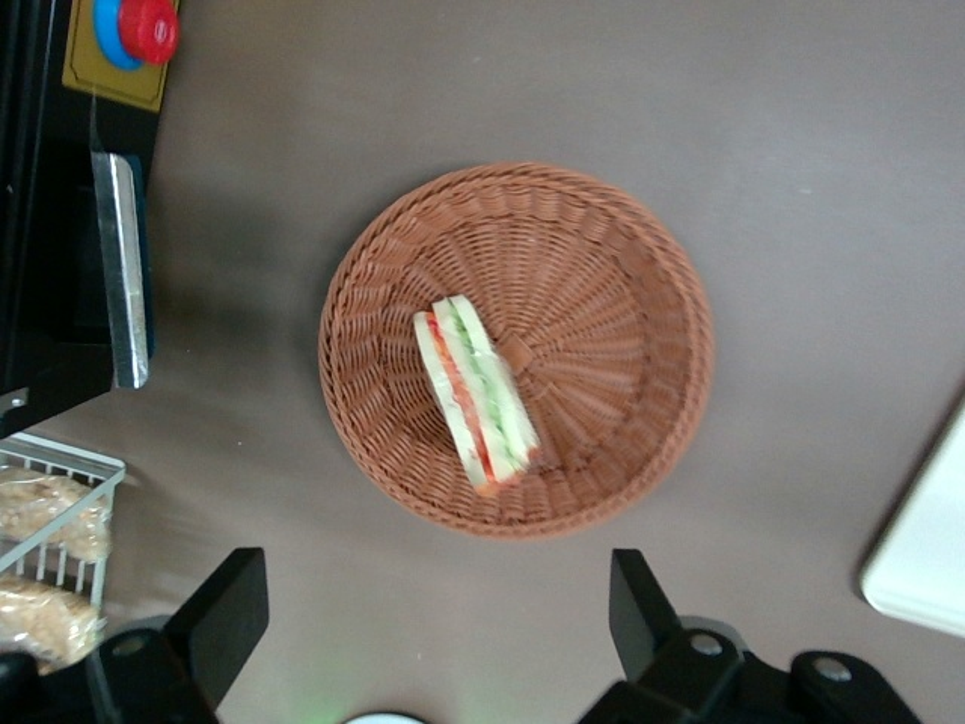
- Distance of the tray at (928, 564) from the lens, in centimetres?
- 52.7 centimetres
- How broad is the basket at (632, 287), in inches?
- 11.4 inches
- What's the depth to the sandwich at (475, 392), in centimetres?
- 41.1 centimetres
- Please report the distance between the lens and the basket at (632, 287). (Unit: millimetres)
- 454 millimetres
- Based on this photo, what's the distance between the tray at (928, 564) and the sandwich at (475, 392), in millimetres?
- 453 millimetres
